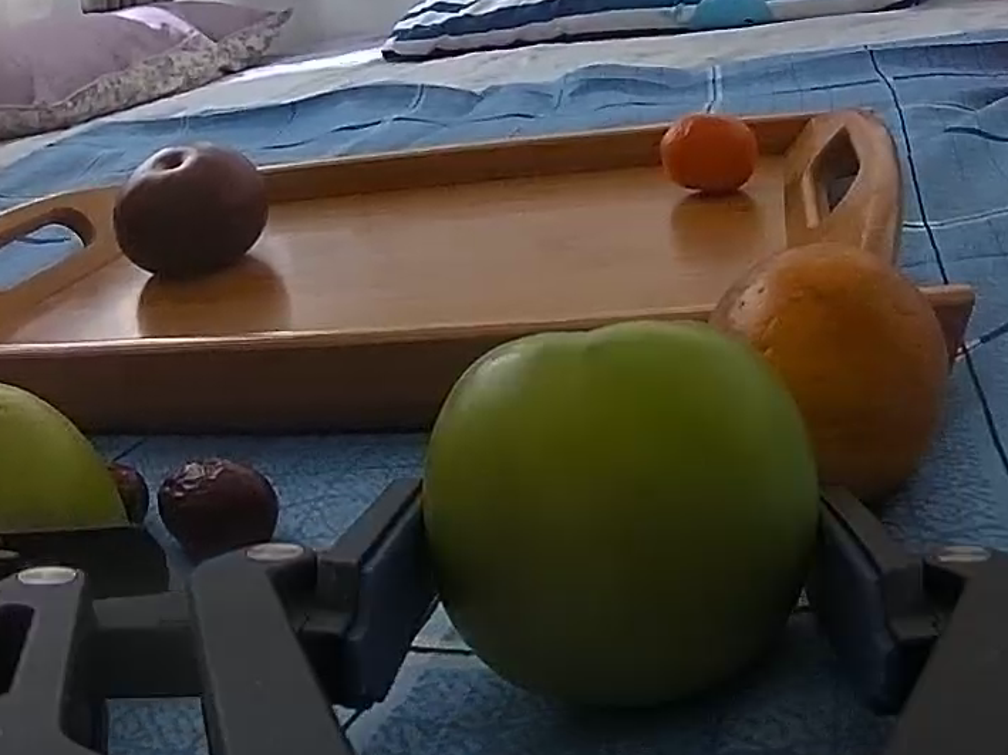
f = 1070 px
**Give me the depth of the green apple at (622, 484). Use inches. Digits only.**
4.5

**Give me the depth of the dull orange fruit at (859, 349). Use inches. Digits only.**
7.3

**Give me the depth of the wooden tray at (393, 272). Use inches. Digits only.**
14.8

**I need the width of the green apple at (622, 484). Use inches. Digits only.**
1.8

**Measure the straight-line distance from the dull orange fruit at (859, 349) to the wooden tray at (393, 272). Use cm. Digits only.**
22.7

